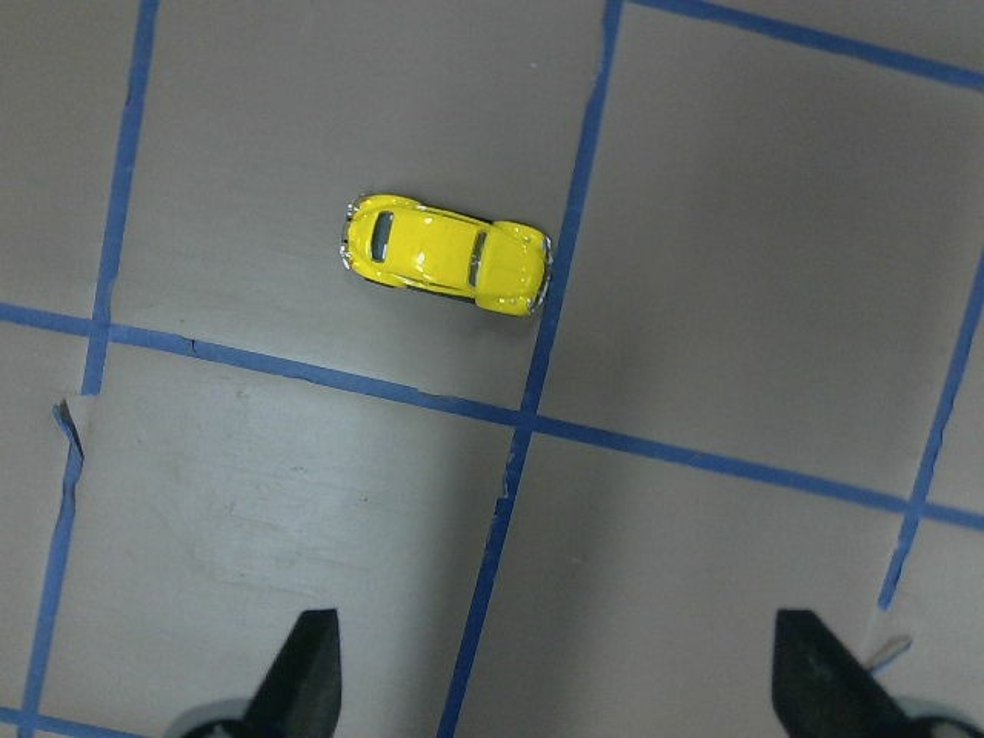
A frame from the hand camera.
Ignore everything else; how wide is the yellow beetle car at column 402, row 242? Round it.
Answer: 4 cm.
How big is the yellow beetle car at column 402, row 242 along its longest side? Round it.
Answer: 11 cm.
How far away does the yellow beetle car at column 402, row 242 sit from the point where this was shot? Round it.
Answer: 36 cm.
